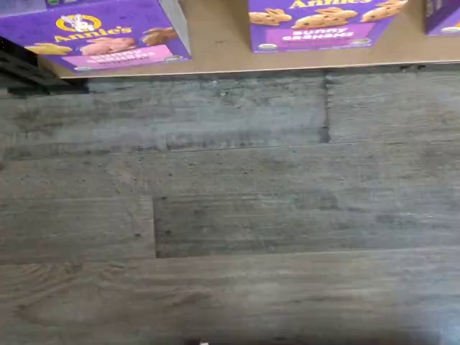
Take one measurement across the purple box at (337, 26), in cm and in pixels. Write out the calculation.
Physical span ≈ 13.6 cm
Edge pixels: (251, 26), (387, 26)
Apparent span = 387 - 251 = 136 px
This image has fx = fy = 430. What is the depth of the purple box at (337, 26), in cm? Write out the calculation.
Distance from the camera = focal length · physical span / apparent span = 430 · 13.6 / 136 = 43.0 cm
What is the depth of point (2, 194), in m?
0.60
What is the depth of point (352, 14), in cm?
39.4
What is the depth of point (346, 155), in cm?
57.0
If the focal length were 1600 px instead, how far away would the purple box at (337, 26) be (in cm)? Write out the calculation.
Distance from the camera = focal length · physical span / apparent span = 1600 · 13.6 / 136 = 160.0 cm
